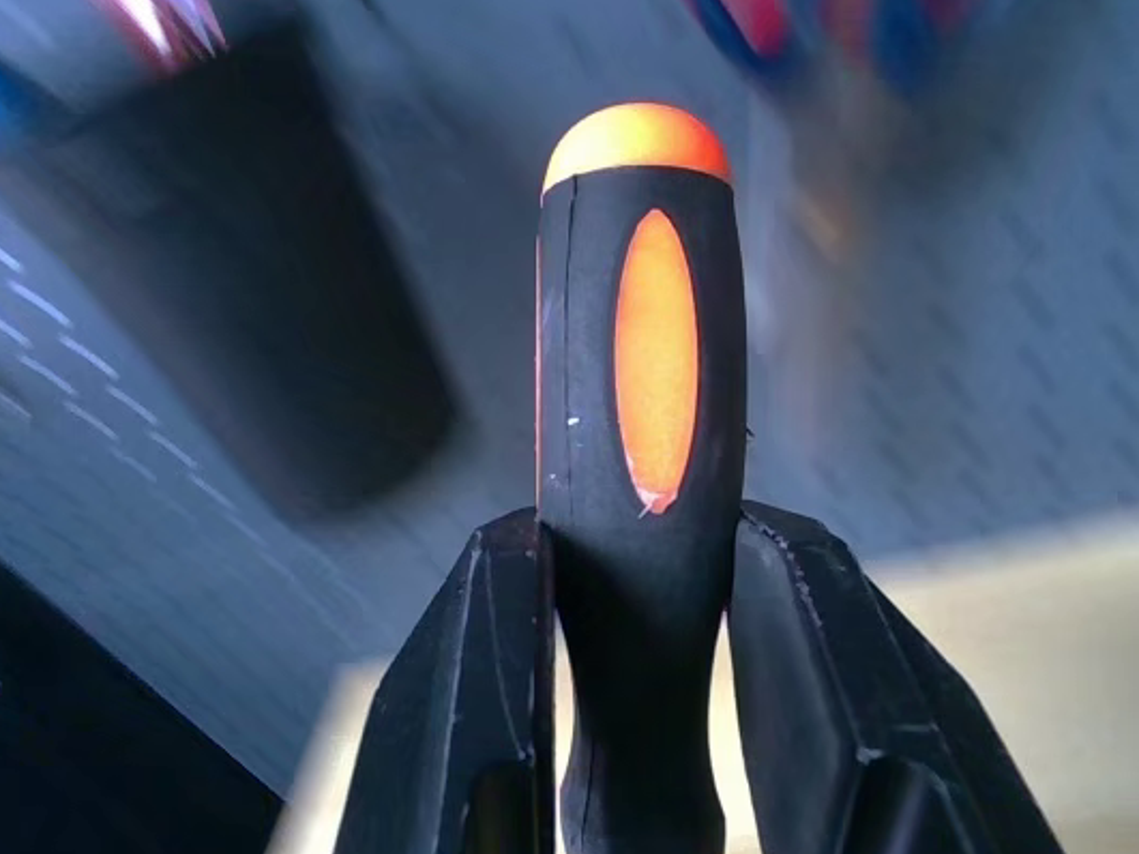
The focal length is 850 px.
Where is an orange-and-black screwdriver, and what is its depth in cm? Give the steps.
Pixel: (642, 295)
Edge pixels: (539, 493), (741, 493)
Apparent size = 741 - 539 = 202 px
Physical size ≈ 2.3 cm
Distance from the camera = focal length * physical size / apparent size = 850 * 2.3 / 202 = 9.7 cm
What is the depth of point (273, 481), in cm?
22.0
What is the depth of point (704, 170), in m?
0.096
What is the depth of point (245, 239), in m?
0.180
